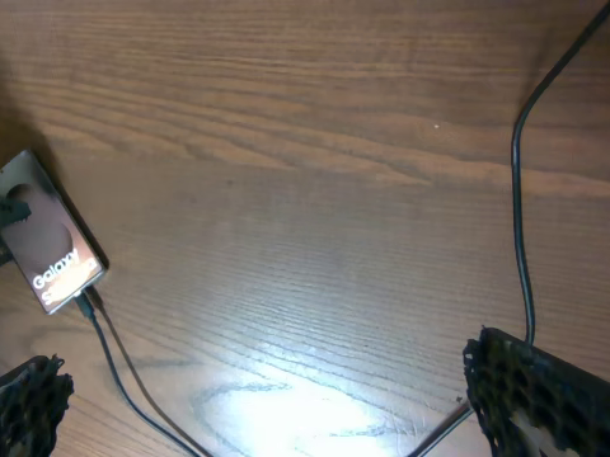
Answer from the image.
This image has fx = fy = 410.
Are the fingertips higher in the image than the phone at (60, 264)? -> No.
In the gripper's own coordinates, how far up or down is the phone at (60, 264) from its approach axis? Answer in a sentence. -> Go 13.4 cm down.
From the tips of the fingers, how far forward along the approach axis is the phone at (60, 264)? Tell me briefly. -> Still 28.4 cm.
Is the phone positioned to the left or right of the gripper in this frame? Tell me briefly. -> Easy: left.
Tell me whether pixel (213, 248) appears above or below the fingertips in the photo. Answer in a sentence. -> Pixel (213, 248) appears above the fingertips in the photo.
